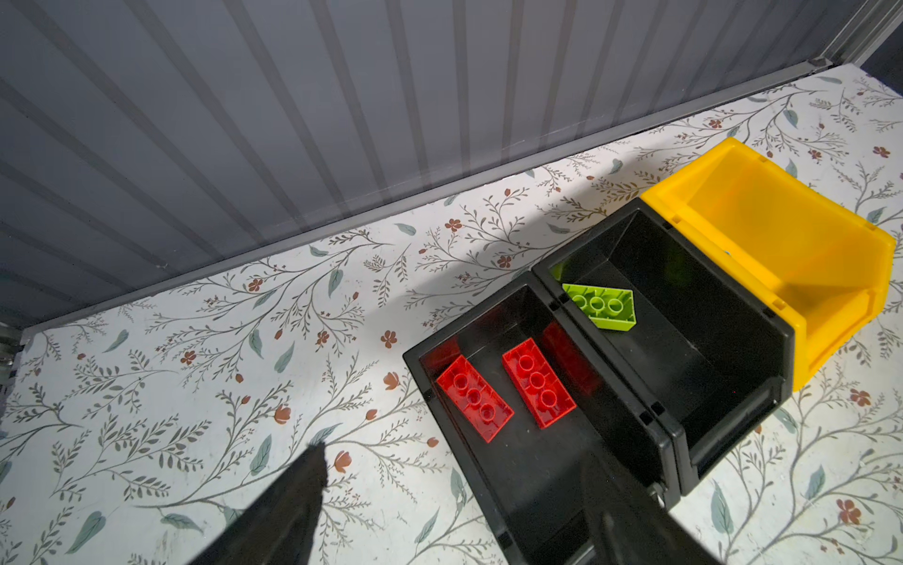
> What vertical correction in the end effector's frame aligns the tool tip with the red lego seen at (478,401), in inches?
Move the gripper 4.5 inches down.
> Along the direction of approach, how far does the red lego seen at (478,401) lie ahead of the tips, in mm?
Around 130 millimetres to go.
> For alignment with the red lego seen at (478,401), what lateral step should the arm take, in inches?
Looks like 0.9 inches right.
